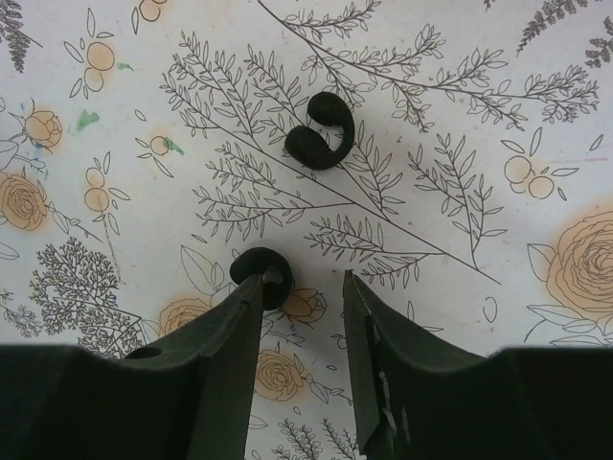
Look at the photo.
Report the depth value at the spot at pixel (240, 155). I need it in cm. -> 15.2 cm
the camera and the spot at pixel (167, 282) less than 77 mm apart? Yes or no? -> no
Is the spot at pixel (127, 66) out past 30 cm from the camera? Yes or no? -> no
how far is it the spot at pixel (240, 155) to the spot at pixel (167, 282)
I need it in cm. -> 6.9 cm
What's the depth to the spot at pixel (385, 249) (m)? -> 0.150 m
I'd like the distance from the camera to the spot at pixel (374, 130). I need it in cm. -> 14.0 cm
